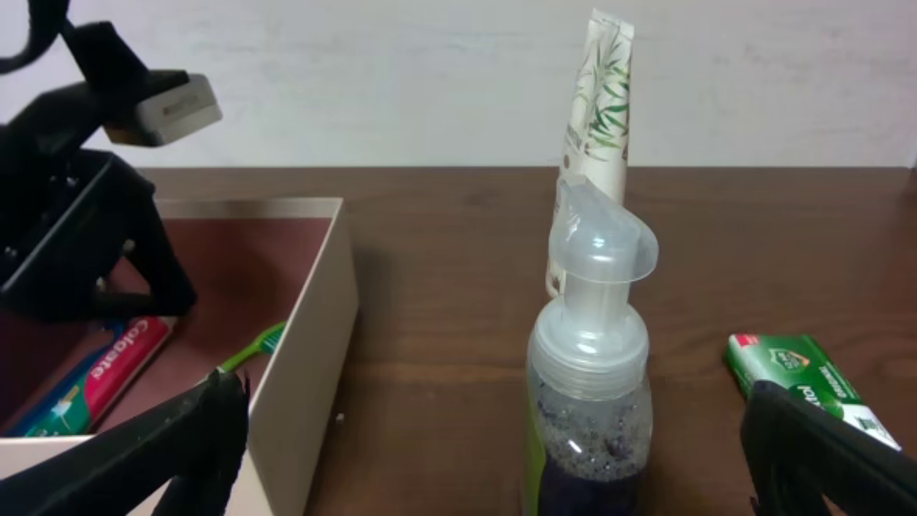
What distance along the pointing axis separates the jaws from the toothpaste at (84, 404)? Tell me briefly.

Something like 144mm.

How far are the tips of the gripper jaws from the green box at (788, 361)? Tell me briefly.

Estimated at 274mm.

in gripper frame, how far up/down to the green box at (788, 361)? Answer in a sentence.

The up/down offset of the green box at (788, 361) from the tool axis, in the gripper's own frame, is 122mm down.

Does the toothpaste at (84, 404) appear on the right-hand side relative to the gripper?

no

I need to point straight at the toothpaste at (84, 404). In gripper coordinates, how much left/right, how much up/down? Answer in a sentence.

The gripper should go 232mm to the left and 135mm down.

